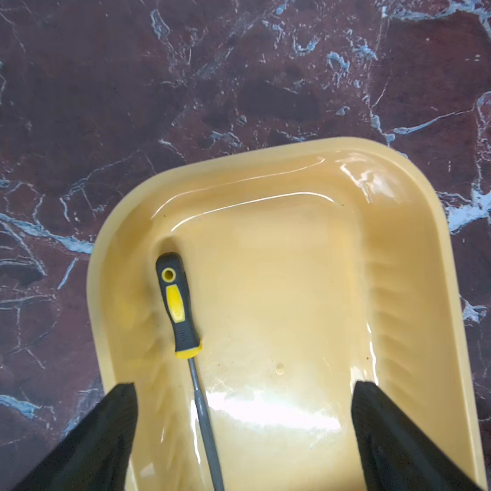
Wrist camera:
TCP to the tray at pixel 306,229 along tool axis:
10.9 centimetres
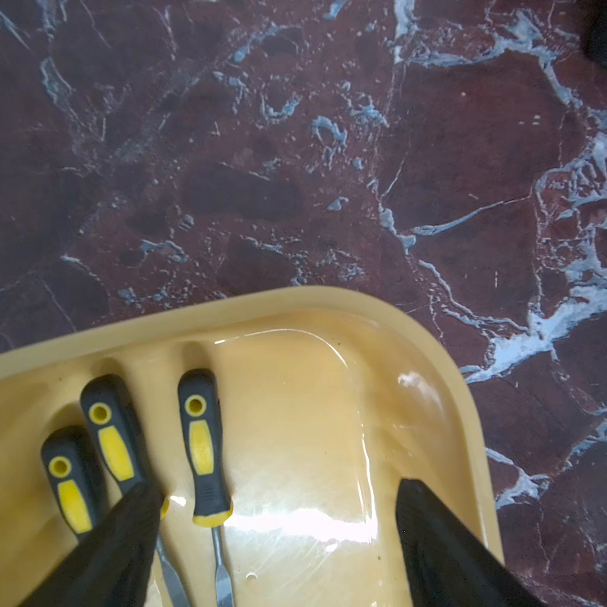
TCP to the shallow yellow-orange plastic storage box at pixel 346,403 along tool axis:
5.7 centimetres
